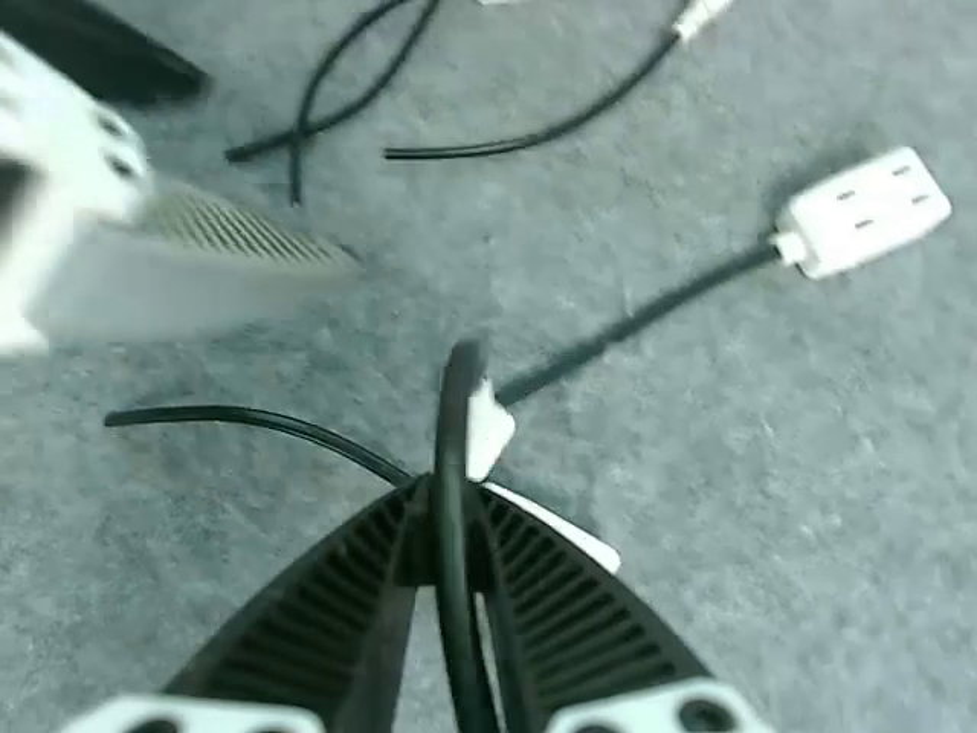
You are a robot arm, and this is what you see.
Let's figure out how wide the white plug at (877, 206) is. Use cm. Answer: roughly 3.2 cm
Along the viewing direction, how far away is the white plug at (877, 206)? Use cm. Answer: roughly 23.5 cm
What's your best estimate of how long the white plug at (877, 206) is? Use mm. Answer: roughly 56 mm
